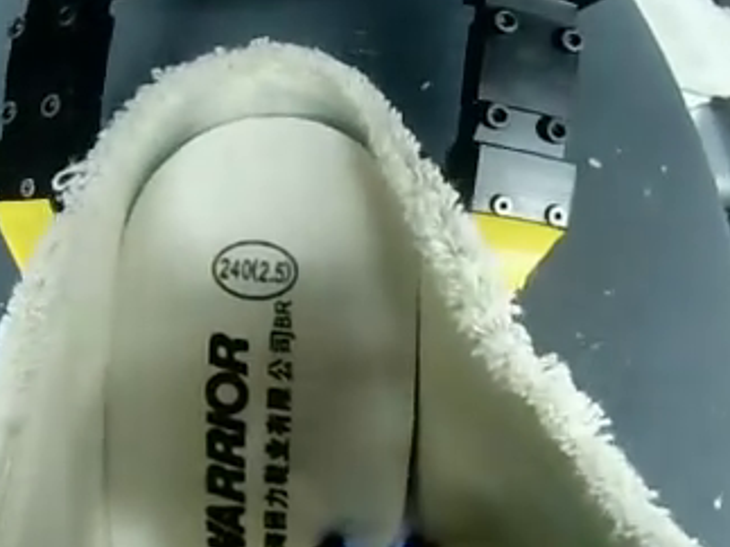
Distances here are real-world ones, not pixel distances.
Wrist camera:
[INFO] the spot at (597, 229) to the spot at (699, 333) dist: 5.4 centimeters.
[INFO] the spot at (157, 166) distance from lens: 10.0 centimeters.
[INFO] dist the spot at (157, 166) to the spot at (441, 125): 8.0 centimeters.
